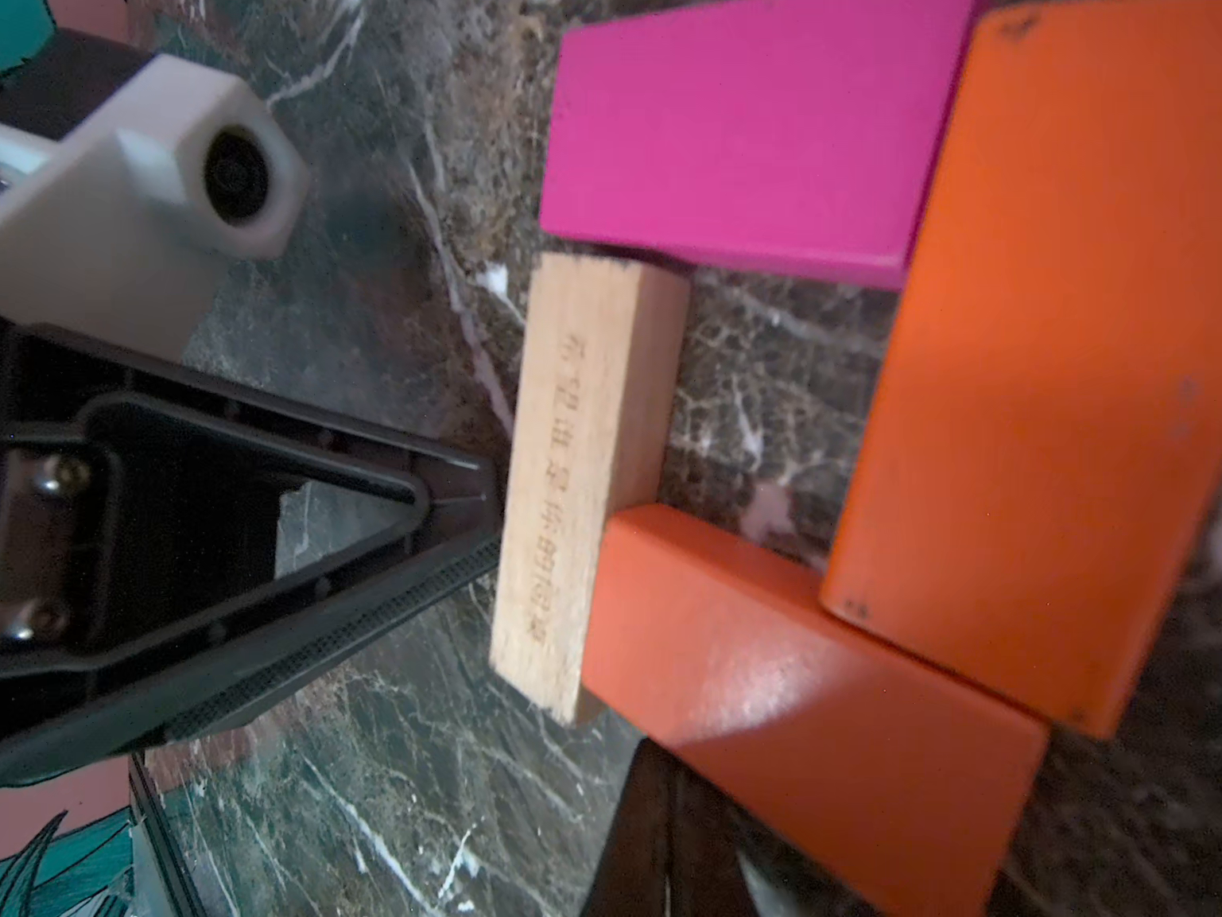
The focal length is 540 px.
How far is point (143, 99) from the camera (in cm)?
11.5
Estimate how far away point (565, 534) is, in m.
0.09
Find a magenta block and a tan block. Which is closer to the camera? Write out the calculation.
Magenta block: pixel (739, 128), depth ~ 6.8 cm
Tan block: pixel (583, 476), depth ~ 8.9 cm
Compare the depths: 6.8 < 8.9
Answer: magenta block
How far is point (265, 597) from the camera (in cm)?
8.8
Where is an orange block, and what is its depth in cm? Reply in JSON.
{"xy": [1103, 333], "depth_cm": 4.8}
